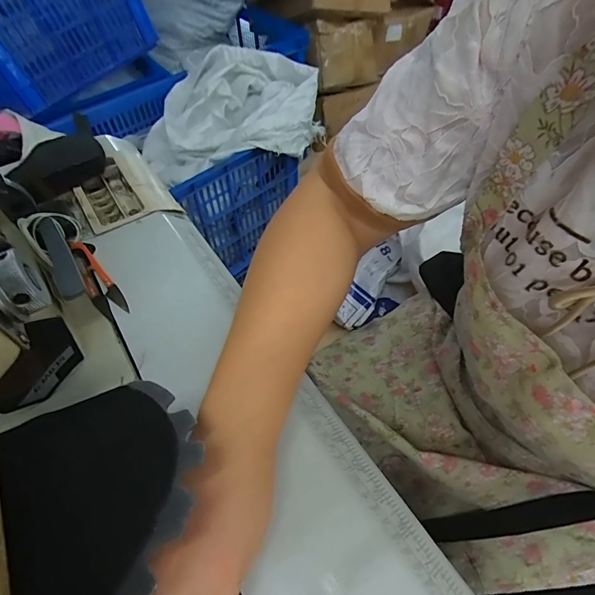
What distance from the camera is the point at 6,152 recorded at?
63.0 centimetres

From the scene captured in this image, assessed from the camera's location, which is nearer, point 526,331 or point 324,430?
point 526,331

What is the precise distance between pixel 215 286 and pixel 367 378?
21.6cm

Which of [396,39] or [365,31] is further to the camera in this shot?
[396,39]

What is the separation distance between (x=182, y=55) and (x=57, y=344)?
1.52 meters

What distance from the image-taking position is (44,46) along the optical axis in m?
0.93

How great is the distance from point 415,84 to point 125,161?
38.5cm

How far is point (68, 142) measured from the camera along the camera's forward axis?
491 mm

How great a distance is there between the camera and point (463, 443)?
0.42 m

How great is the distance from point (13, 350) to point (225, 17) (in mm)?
1670

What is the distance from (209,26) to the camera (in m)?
1.46

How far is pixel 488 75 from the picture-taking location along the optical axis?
0.21m

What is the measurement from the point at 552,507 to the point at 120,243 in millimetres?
495

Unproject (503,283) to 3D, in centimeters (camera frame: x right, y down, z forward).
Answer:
(13.4, -0.9, 24.9)

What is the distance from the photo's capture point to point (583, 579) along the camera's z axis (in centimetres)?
34.6

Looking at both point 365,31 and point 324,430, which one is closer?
point 324,430

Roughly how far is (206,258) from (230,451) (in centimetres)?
23.6

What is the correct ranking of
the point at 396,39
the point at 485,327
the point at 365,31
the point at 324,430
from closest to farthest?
the point at 485,327
the point at 324,430
the point at 365,31
the point at 396,39

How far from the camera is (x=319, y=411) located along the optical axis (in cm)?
31.4

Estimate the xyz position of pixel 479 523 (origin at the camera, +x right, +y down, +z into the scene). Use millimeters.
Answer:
(179, 222, 375)

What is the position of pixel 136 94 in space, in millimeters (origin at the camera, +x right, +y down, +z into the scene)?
(-393, -494, 931)

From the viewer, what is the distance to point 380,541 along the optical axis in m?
0.25

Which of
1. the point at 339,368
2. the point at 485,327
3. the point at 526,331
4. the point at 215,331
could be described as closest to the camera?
the point at 526,331
